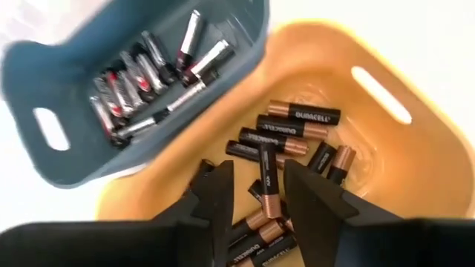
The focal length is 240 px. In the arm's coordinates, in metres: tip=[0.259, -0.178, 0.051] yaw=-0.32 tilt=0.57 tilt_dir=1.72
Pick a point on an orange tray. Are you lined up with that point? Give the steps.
Orange tray: pixel (386, 148)
Where the gripper would land: (270, 172)
Error right in the picture: about 0.064 m
Error up in the picture: about 0.014 m
Picture right, in the arm's axes = (cos(yaw), sin(yaw)) = (cos(-0.32), sin(-0.32)) = (0.949, -0.315)
Picture up, in the arm's axes = (-sin(yaw), cos(yaw)) = (0.315, 0.949)
Move = error right * picture right + error up * picture up = 0.064 * (0.949, -0.315) + 0.014 * (0.315, 0.949) = (0.065, -0.007) m
Target = tip + move = (0.259, -0.178) + (0.065, -0.007) = (0.324, -0.185) m
Distance to move = sqrt(0.065^2 + (-0.007)^2) = 0.065 m
Lined up (within 0.02 m)? 0.065 >= 0.02, so no
